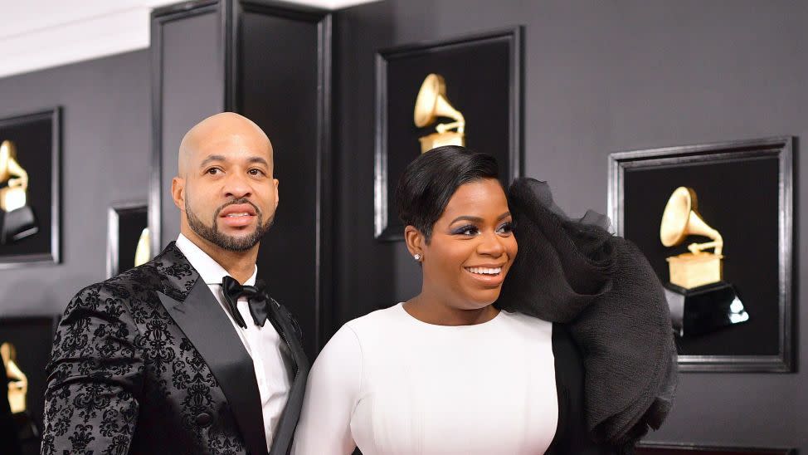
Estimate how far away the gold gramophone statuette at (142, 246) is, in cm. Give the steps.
Opposite edges: (143, 229), (143, 264)
Physical size ≈ 19.6 cm
Size in pixels = 264 - 229 = 35 px
Focal length ≈ 1050 px
Distance = focal length · physical size / size in pixels = 1050 · 19.6 / 35 = 588.0 cm
